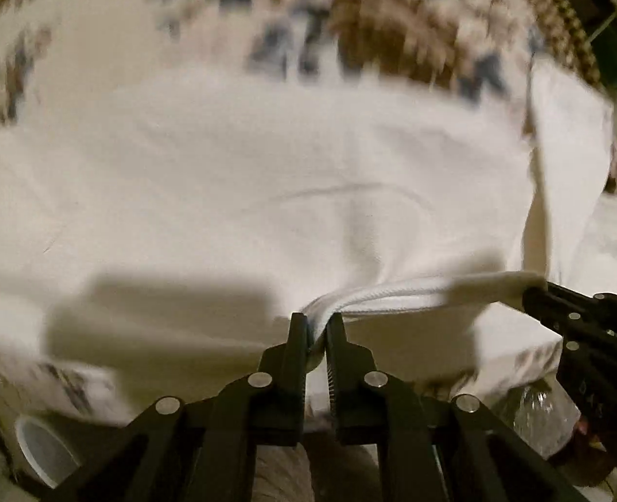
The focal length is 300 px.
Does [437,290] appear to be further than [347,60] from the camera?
No

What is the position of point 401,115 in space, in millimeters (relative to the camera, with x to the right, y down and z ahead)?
(66, -96, 189)

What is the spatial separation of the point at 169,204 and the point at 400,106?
176mm

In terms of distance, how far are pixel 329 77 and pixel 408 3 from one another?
0.442ft

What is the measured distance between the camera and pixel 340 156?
0.610 ft

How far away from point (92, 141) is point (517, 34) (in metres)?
0.435

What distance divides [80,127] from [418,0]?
32.6 cm

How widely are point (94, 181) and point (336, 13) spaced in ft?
0.774

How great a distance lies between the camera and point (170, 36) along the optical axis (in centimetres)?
17.7

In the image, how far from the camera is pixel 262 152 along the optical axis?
186 mm

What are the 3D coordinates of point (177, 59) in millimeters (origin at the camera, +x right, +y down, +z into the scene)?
(-102, -146, 177)

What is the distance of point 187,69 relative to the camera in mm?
178

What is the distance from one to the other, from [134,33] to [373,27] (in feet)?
0.685

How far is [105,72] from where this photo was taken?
17.1 centimetres

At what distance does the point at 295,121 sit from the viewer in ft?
0.612

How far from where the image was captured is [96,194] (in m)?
0.176

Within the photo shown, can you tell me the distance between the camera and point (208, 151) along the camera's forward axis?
0.600 feet

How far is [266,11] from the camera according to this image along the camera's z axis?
7.25 inches

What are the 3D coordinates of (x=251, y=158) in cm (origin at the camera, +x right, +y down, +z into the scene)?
(-3.8, -6.0, 18.5)

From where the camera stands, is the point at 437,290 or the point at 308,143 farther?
the point at 308,143
